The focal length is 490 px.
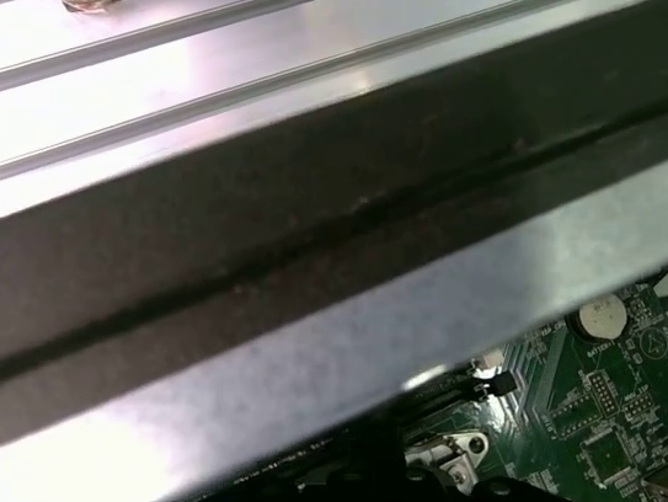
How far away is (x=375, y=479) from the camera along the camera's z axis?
0.361ft

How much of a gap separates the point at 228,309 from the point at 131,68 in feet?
0.707

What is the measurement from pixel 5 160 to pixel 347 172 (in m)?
0.216

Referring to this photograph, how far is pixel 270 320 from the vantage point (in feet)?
0.095

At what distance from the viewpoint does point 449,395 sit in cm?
17.6

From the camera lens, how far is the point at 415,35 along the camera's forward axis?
0.230 m

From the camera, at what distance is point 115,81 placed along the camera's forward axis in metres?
0.209

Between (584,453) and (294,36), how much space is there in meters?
0.211

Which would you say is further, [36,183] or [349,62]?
[349,62]

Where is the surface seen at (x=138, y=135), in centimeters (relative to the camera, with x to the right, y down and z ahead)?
(-8.2, -4.8, 20.6)

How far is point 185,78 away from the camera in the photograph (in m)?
0.213

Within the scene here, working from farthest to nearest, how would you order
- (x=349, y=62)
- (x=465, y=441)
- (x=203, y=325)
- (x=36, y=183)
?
(x=349, y=62)
(x=36, y=183)
(x=465, y=441)
(x=203, y=325)

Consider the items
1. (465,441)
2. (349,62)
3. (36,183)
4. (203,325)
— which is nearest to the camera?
(203,325)

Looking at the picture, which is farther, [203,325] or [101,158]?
[101,158]

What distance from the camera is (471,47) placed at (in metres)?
0.232

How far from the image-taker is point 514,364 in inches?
7.20

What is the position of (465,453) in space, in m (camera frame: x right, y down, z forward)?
(0.046, 0.071, 0.171)

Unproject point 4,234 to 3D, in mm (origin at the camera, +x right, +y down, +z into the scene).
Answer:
(-18, -1, 27)

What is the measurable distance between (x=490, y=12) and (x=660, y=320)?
0.161m

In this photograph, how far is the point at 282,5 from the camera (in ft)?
0.739

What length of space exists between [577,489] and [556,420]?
0.025 m

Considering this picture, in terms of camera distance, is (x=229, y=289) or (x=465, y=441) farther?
(x=465, y=441)
